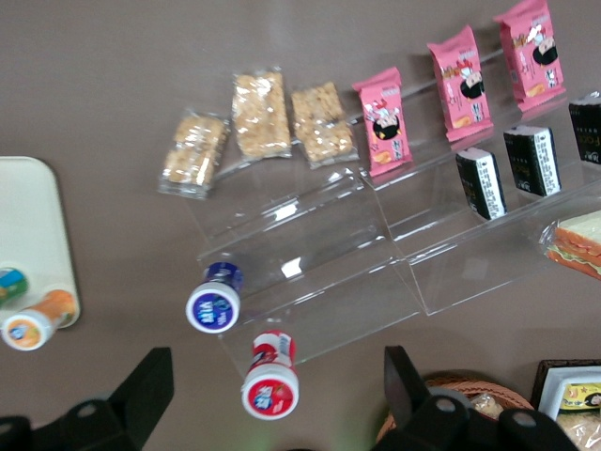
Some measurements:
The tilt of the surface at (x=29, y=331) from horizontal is 4°.
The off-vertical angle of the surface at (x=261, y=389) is 86°.
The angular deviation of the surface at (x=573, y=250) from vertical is 24°.
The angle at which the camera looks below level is 74°.
